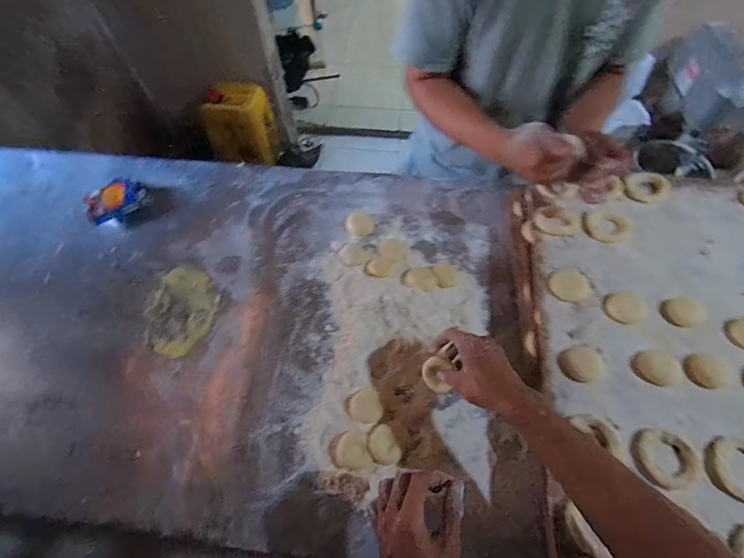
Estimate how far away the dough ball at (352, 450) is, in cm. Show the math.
Edges: (332, 456), (370, 456)
Actual span ≈ 5.1 cm
Span in pixels = 370 - 332 = 38 px
Focal length ≈ 400 px
Depth = focal length × actual span / span in pixels = 400 × 5.1 / 38 = 53.7 cm
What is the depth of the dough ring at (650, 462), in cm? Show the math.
Edges: (633, 459), (698, 459)
Actual span ≈ 7.6 cm
Span in pixels = 698 - 633 = 65 px
Depth = focal length × actual span / span in pixels = 400 × 7.6 / 65 = 46.8 cm
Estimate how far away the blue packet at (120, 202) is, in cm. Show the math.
Edges: (88, 219), (145, 186)
Actual span ≈ 11.9 cm
Span in pixels = √((145 - 88)² + (219 - 186)²) = 66 px
Depth = focal length × actual span / span in pixels = 400 × 11.9 / 66 = 72.1 cm
